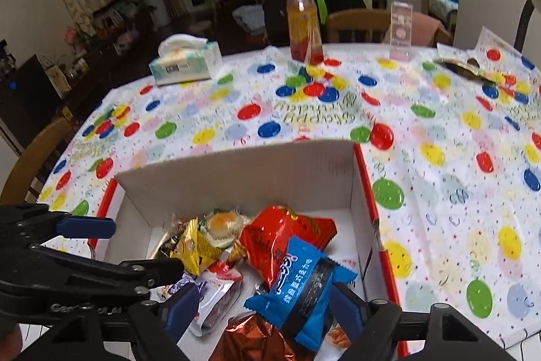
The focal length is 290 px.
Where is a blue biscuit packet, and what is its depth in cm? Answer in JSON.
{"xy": [296, 303], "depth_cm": 20.6}
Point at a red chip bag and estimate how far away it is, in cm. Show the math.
Position in the image: (264, 239)
Edges: (248, 262), (311, 217)
Apparent size = sqrt((311 - 248)^2 + (262 - 217)^2) = 77 px
Real size: about 7.6 cm
Depth = focal length * real size / apparent size = 290 * 7.6 / 77 = 28.6 cm
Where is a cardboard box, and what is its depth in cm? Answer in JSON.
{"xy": [319, 178], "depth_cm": 30.3}
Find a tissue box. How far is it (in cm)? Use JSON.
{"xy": [182, 64], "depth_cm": 57.2}
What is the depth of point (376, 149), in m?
0.388
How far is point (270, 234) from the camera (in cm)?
26.3
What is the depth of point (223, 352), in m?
0.218
